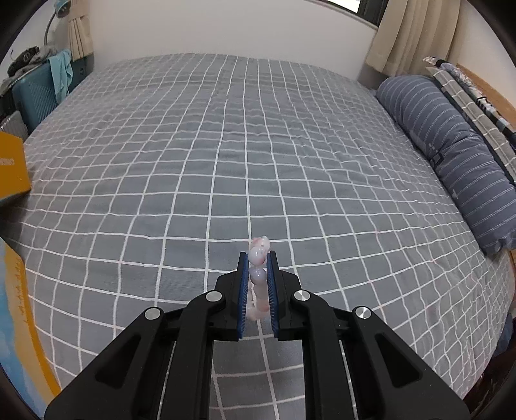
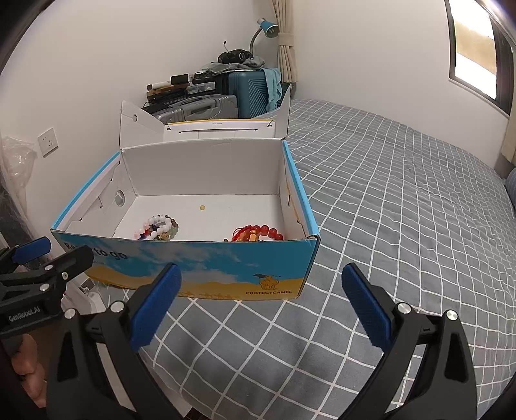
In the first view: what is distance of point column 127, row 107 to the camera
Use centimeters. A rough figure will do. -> Point column 127, row 107 lies at roughly 42 cm from the camera.
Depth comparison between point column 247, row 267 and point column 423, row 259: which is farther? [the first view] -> Given point column 247, row 267 and point column 423, row 259, the farther one from the lens is point column 423, row 259.
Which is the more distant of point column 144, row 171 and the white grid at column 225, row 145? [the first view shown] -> Between the white grid at column 225, row 145 and point column 144, row 171, the one that lies farther from the camera is the white grid at column 225, row 145.
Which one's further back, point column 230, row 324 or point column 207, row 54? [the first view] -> Depth comparison of point column 230, row 324 and point column 207, row 54: the farther is point column 207, row 54.
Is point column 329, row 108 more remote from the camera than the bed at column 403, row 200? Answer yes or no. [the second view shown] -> yes
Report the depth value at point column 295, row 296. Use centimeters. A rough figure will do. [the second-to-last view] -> The z-distance from the camera to point column 295, row 296 is 7 cm.
